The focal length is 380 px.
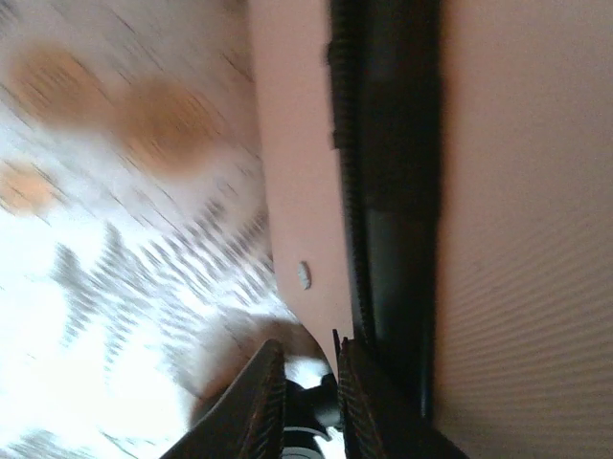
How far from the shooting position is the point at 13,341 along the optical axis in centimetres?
14.7

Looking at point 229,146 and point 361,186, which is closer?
point 361,186

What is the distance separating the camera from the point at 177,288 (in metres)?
0.168

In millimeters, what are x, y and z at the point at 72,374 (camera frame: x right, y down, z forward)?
(-100, 62, 157)

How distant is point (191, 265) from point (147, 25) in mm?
100

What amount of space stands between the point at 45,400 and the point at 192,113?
135mm

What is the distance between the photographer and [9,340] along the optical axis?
5.74 inches

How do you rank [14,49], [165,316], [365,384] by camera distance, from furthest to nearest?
[165,316] → [14,49] → [365,384]

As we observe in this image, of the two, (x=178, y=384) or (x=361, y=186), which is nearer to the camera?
(x=361, y=186)

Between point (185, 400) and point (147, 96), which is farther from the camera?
point (185, 400)

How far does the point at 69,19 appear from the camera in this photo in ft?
0.442

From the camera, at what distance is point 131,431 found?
17.1 centimetres

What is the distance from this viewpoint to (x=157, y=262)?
0.162 meters

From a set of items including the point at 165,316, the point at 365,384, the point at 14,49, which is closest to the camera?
the point at 365,384

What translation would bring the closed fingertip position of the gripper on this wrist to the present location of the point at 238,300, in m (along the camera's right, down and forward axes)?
(-0.035, 0.002, 0.084)

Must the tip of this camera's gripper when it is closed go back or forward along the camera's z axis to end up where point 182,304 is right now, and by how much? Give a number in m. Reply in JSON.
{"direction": "forward", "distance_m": 0.074}

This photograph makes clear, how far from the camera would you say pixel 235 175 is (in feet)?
0.553

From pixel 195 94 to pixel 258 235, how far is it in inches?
2.67

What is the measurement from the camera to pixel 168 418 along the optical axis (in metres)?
0.177

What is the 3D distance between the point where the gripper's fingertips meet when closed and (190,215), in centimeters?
9.5

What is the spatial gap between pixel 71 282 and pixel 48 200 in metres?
0.034

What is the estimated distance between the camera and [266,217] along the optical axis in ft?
0.583

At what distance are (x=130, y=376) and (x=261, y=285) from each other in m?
0.071

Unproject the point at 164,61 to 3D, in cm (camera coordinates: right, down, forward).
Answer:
(-5.7, -6.7, 14.9)

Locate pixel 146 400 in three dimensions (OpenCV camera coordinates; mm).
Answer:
(-74, 79, 171)

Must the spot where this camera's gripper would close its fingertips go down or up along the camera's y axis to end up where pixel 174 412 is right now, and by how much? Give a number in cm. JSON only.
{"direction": "down", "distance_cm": 5.5}

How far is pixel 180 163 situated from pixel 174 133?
13mm
